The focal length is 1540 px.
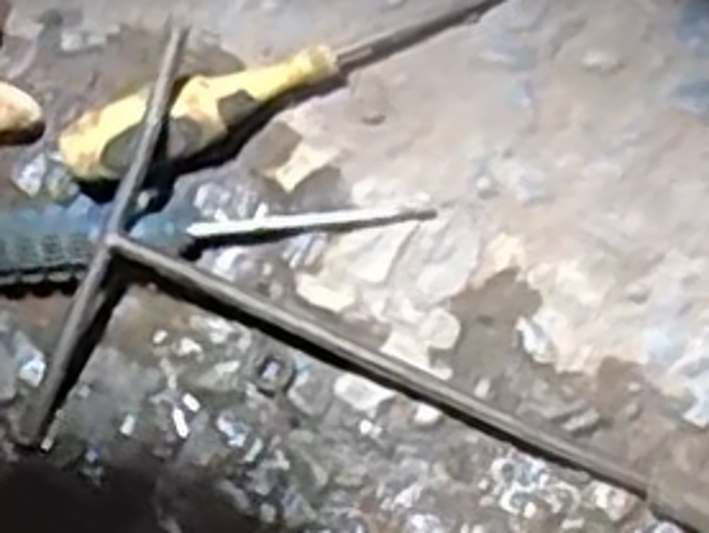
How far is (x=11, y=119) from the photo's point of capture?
369 millimetres

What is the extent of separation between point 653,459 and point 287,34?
0.789ft

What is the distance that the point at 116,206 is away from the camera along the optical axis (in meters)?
0.630

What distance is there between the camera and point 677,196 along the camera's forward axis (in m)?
0.638

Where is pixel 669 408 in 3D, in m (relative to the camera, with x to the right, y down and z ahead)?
(0.127, 0.057, 0.612)

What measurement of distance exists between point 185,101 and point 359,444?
6.16 inches

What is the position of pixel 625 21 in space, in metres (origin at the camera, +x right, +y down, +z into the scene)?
(0.117, -0.105, 0.662)

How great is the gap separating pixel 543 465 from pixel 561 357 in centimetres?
4.5

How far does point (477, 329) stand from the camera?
2.072 ft

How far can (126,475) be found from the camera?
24.87 inches

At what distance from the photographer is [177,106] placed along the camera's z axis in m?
0.639

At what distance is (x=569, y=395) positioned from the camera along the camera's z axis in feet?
2.031

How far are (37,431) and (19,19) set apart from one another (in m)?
0.183

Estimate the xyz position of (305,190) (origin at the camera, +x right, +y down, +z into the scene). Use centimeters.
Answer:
(-2.0, -3.2, 65.5)

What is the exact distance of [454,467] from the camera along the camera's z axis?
61.5 cm

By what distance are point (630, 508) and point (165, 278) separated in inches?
8.42

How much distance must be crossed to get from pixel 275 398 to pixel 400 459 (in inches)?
2.25

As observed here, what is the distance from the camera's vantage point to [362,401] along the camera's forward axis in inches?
24.64
